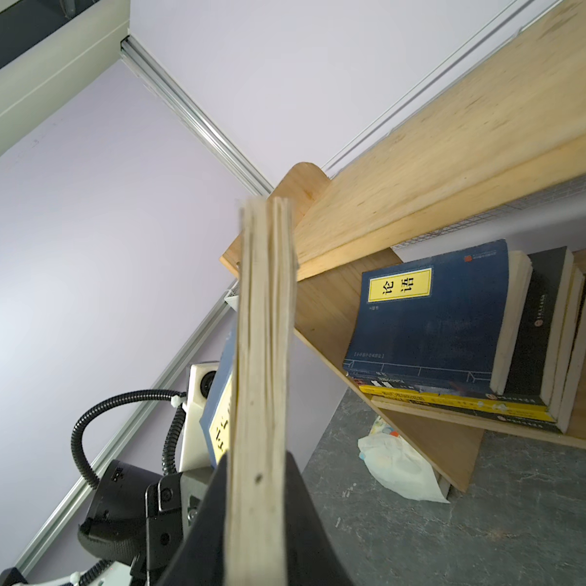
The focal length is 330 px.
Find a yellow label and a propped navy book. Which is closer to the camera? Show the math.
Yellow label: at (404, 285), depth: about 39.3 cm
Propped navy book: at (440, 312), depth: about 33.8 cm
Comparison: 33.8 < 39.3
Answer: propped navy book
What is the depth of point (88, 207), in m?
0.730
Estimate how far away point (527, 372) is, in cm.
26.4
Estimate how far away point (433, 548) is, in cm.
46.5
